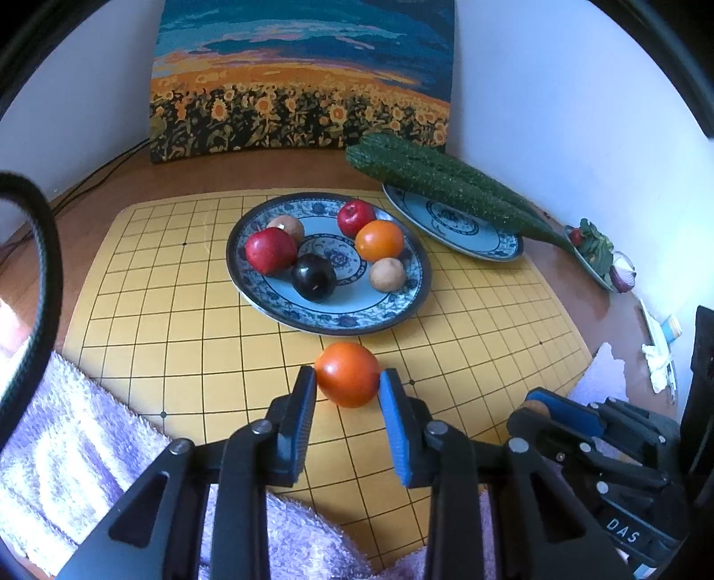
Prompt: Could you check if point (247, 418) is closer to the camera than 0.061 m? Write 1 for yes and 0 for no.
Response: 0

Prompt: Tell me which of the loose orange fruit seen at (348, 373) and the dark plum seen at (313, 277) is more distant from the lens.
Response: the dark plum

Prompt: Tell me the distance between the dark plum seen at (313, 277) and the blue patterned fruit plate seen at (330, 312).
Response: 0.026 m

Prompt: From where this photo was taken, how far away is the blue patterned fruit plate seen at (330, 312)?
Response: 0.168 m

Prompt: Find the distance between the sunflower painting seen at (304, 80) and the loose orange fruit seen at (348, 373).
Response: 0.388 m

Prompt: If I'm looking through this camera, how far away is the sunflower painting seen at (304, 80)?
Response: 0.287 m

